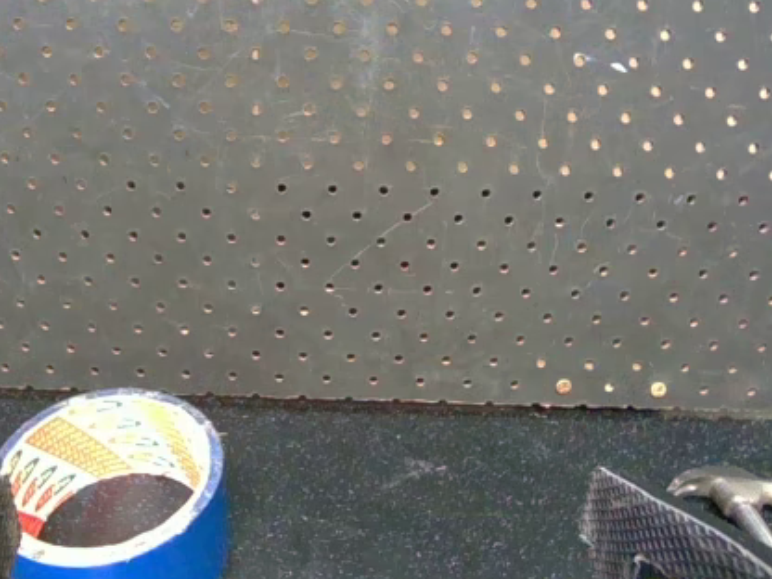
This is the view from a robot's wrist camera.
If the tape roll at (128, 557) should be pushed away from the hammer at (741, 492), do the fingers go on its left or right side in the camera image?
Right
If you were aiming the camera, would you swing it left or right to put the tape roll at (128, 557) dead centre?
Left
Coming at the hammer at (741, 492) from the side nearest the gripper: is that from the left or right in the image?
Left
